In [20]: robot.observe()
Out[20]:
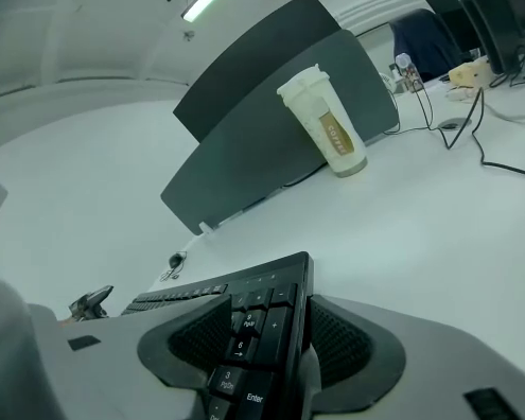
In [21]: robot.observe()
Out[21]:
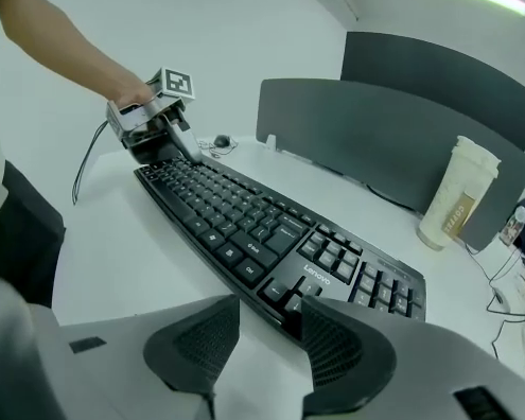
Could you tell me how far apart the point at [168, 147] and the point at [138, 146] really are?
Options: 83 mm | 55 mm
55 mm
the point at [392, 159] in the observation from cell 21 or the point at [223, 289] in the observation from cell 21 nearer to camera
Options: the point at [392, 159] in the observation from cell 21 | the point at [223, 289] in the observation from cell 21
the point at [223, 289] in the observation from cell 21
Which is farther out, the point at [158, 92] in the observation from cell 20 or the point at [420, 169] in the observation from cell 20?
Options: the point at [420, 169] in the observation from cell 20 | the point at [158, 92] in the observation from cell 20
the point at [158, 92] in the observation from cell 20
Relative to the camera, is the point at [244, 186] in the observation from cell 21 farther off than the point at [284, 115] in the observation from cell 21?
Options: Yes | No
No
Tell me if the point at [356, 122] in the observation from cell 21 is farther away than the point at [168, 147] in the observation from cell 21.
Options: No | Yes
Yes
